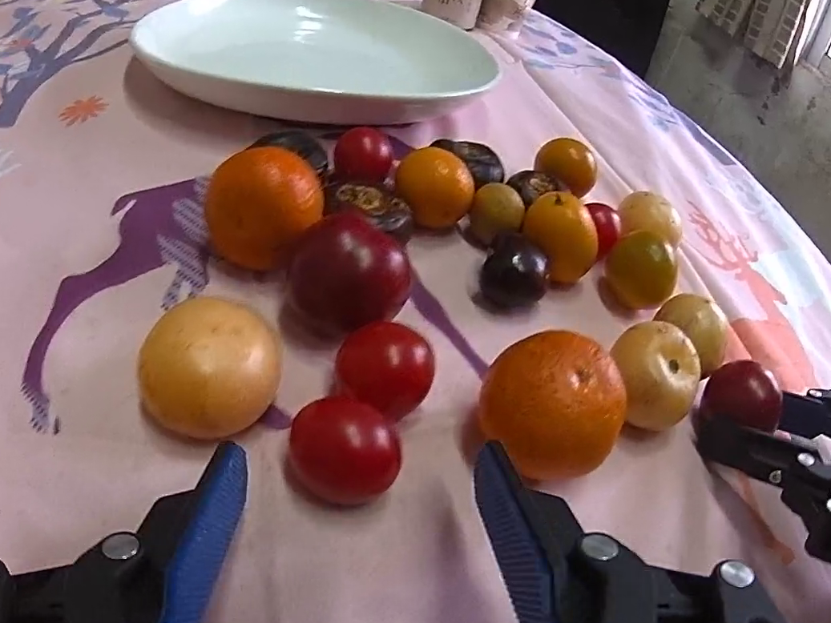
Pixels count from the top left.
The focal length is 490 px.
Q1. Is a gripper opening of 2 cm too small to fit around the red tomato at (343, 447)? (yes/no)
A1. yes

Q2. If the robot picked up the red tomato at (343, 447) and set it down at the empty white plate at (316, 42), would the object move farther from the camera or closer to the camera?
A2. farther

Q3. To place the red tomato at (343, 447) at the dark red plum, which direction across the image would it travel, left or right?
A3. right

Q4. With the orange at (553, 402) as reference, answer right or left: where is the empty white plate at (316, 42) in the image?
A4. left

Q5. To get the empty white plate at (316, 42) over to the yellow fruit at (207, 367), would it have to move closer to the camera or farther from the camera?
A5. closer

Q6. To get to the dark red plum in this view, which way must the yellow fruit at (207, 367) slide, left or right?
A6. right

Q7. If a person carried the empty white plate at (316, 42) to the dark red plum, would they be moving it farther from the camera or closer to the camera?
A7. closer

